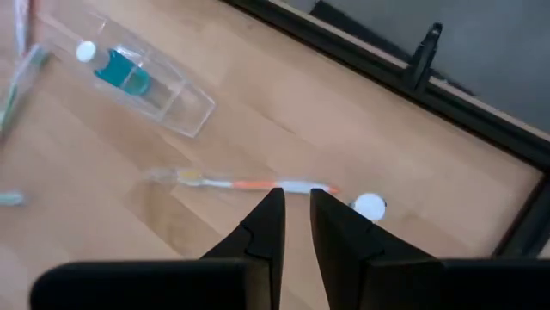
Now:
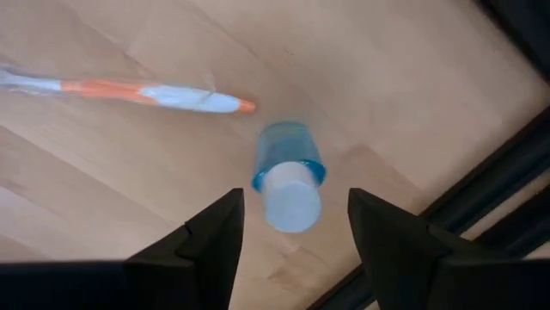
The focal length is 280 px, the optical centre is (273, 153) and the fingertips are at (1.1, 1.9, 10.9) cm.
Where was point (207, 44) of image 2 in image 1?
[311, 158]
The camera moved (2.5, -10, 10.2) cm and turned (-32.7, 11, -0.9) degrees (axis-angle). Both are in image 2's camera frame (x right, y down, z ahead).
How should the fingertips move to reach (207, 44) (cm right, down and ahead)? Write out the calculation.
In image 1: (311, 158)
Lens distortion: small
Without the rotation = (311, 158) rotated by (32.7, -11, 0.9) degrees = (259, -19)
Disparity in y = -19 - 44 = -63 px
Pixels from centre = -19 - 153 = -172 px
Depth = (focal length * move down - pixels from centre * move ahead) / disparity = (280 * (-10) - (-172) * 10.2) / (-63) = (-2800 - (-1754.4)) / (-63) = -1045.6 / (-63) = 16.6 cm
Right of the camera = (x - centre x) * depth / focal length = (207 - 273) * 16.6 / 280 = -3.9 cm
Down from the camera = (y - centre y) * depth / focal length = (44 - 153) * 16.6 / 280 = -6.5 cm
Offset = (right, down, depth) - fingertips = (-3.9, -6.5, 16.6) - (1.1, 1.9, 10.9) = (-5.0, -8.4, 5.7) cm
Would closing now pinch that exact spot? no
